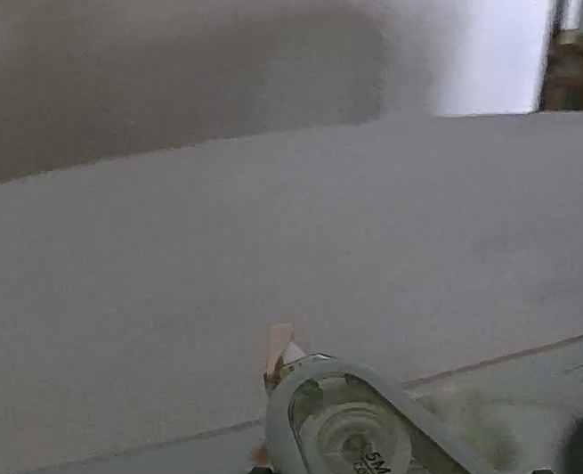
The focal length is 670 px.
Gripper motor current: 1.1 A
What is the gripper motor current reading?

1.1 A

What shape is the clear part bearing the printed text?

Round

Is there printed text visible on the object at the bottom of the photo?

Yes, there is

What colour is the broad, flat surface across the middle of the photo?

The broad, flat surface is grey.

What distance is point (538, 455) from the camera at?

296 millimetres.

